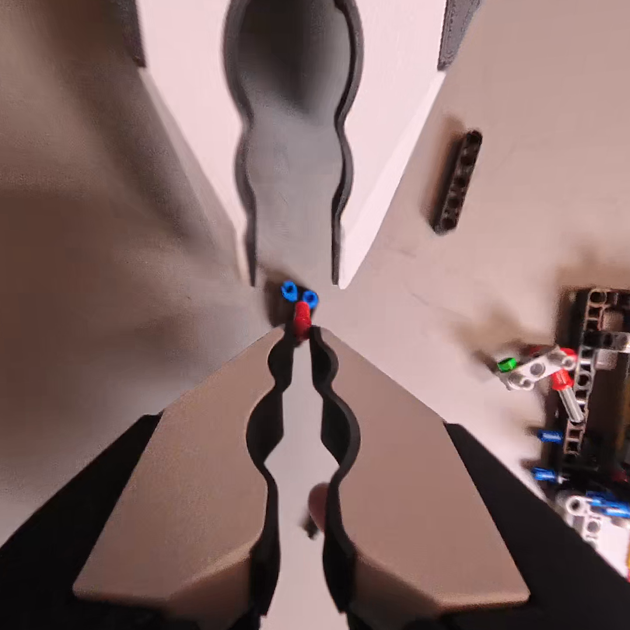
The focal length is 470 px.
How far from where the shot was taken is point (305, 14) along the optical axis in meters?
0.197

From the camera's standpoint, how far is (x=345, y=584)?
69mm

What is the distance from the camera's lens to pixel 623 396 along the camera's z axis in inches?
7.49

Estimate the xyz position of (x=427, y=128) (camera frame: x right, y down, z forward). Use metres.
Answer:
(0.043, -0.071, 0.197)

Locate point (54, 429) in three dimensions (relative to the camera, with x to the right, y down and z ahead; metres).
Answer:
(-0.109, 0.049, 0.188)

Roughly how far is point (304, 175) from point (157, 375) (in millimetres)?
100

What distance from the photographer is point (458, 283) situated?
19.5cm

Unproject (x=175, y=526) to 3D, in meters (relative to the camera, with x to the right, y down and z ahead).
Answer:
(-0.022, 0.033, 0.069)

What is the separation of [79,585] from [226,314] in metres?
0.137

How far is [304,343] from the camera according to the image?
127 mm

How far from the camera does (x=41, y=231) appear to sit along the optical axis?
0.191 m

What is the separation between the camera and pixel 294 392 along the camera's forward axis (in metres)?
0.191

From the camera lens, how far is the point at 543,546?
67mm

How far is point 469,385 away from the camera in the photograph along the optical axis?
0.194 m
